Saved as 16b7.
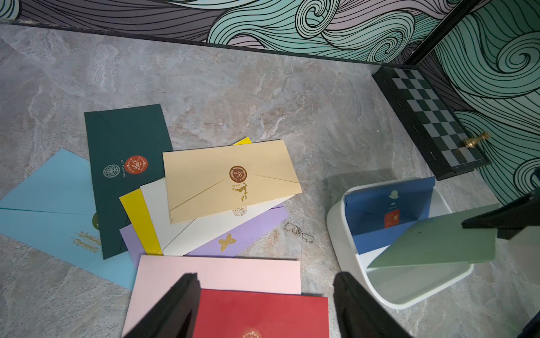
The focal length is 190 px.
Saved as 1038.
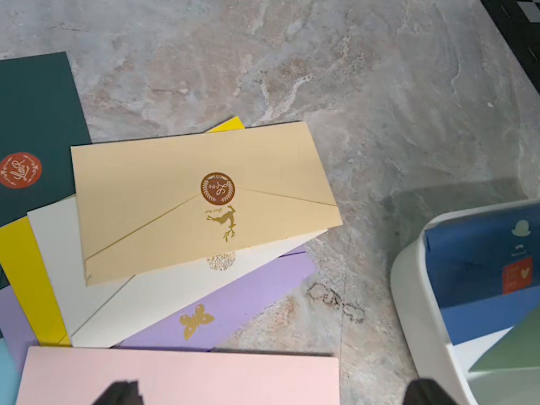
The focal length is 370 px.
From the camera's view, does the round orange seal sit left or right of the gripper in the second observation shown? left
